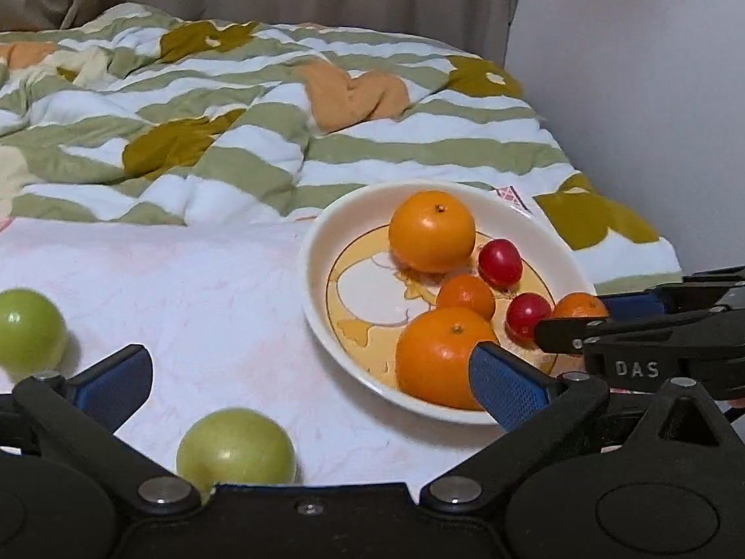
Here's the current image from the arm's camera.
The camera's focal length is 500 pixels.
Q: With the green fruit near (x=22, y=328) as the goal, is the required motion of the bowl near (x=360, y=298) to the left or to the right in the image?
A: left
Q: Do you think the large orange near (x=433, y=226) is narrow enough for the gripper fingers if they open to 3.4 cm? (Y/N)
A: N
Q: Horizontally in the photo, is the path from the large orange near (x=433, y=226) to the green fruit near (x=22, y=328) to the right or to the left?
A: left
